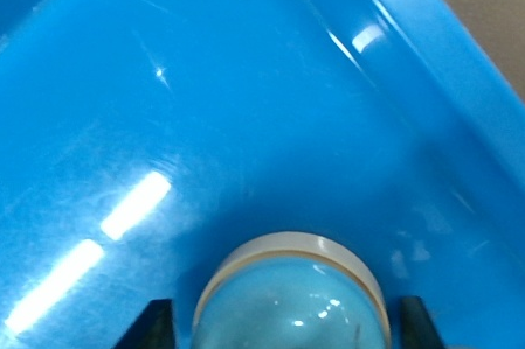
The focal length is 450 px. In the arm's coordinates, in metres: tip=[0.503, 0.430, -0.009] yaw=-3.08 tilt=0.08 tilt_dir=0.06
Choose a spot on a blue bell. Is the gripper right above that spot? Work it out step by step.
Blue bell: at (290, 332)
Spot straight below the gripper: (286, 312)
Offset right in the picture ≈ 0.007 m
Offset up in the picture ≈ 0.016 m, ignoring height (the point only appears below the landing spot because of the viewpoint)
Picture right, in the arm's axes = (cos(yaw), sin(yaw)) = (cos(-3.08), sin(-3.08)) = (-0.998, -0.062)
Picture up, in the arm's axes = (-sin(yaw), cos(yaw)) = (0.062, -0.998)
Move = offset right × picture right + offset up × picture up = 0.007 × (-0.998, -0.062) + 0.016 × (0.062, -0.998) = (-0.006, -0.016) m
New position = tip + move = (0.503, 0.430) + (-0.006, -0.016) = (0.497, 0.414) m
Length of the move = √((-0.006)² + (-0.016)²) = 0.017 m
Lined up (within 0.02 m)? 0.017 < 0.02, so yes
